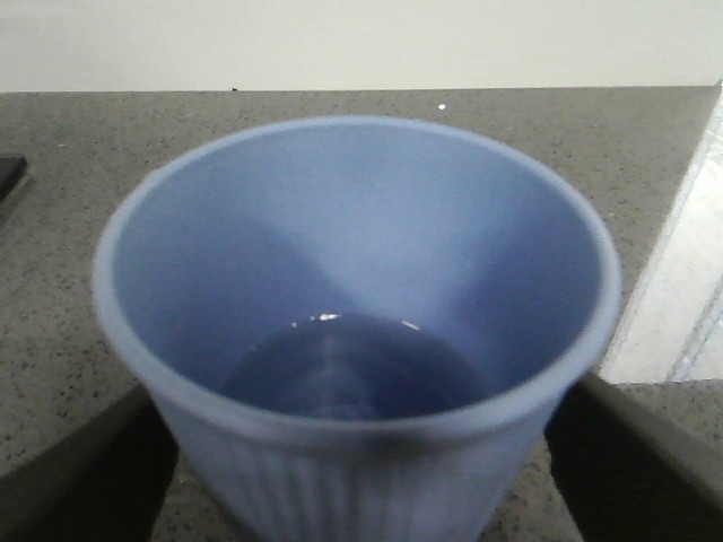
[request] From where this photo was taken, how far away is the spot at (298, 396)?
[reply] ~12.7 centimeters
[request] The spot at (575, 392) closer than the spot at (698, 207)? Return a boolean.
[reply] True
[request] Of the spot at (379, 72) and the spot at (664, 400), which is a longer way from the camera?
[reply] The spot at (379, 72)
